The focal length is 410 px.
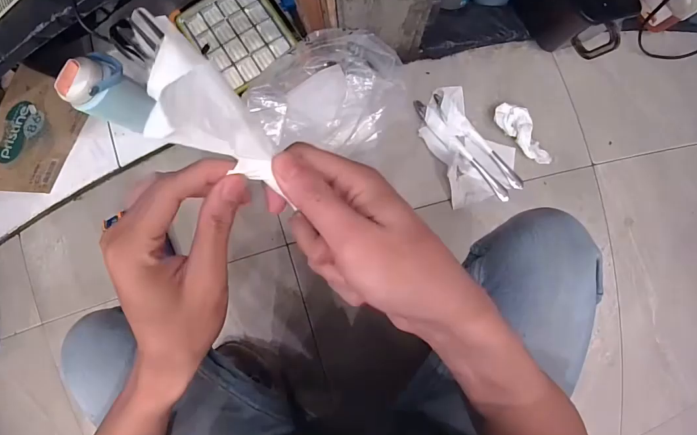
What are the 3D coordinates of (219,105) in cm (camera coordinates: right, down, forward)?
(-5.9, -5.6, 18.1)

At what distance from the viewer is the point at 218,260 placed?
0.20 metres

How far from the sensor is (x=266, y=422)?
377 millimetres

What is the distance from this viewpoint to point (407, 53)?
66.5 cm

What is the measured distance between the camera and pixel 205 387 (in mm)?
325

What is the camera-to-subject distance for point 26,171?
1.896 ft

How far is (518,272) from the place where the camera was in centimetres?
28.5

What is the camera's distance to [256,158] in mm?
198

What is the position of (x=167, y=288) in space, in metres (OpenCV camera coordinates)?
(-0.089, 0.033, 0.182)

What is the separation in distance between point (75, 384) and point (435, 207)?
23.12 inches

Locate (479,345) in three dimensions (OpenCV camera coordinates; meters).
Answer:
(0.076, 0.069, 0.213)

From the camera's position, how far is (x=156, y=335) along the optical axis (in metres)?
0.19

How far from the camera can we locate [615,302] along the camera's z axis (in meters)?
0.68

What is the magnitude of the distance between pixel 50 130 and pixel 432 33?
2.338 ft

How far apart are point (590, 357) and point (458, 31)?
0.66 metres

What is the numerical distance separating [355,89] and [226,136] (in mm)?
407
